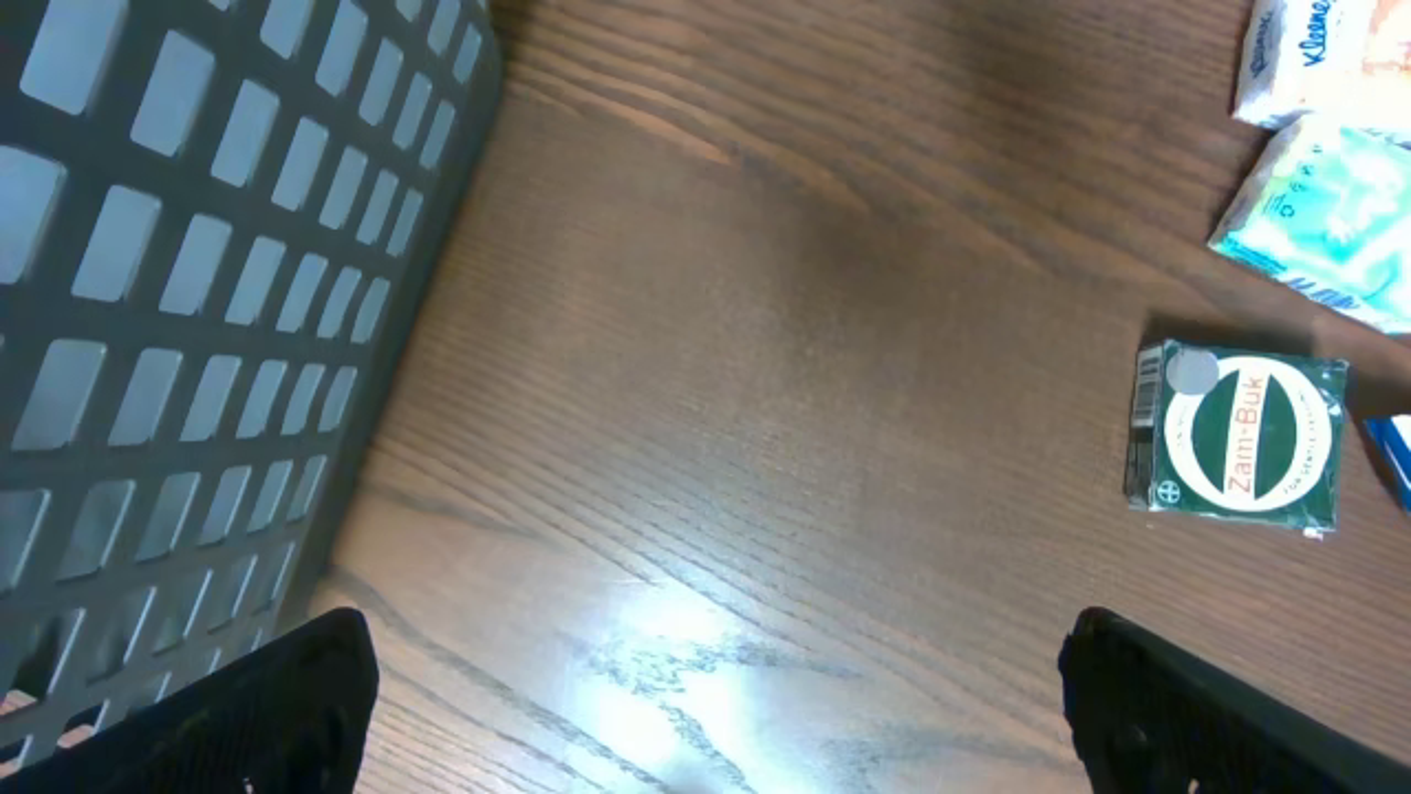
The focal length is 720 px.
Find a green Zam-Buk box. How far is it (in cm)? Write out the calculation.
Location: (1237, 411)
Edge pixels: (1227, 518), (1246, 351)
Span in pixels = √((1246 − 1227)² + (518 − 351)²) = 168 px
True span ≈ 6.0 cm
Distance from the camera = focal length × true span ÷ span in pixels = 720 × 6.0 ÷ 168 = 25.7 cm
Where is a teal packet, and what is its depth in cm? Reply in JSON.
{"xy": [1315, 223], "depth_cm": 25.2}
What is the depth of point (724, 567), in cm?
30.2
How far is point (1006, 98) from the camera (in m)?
0.30
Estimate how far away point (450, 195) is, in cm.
30.8
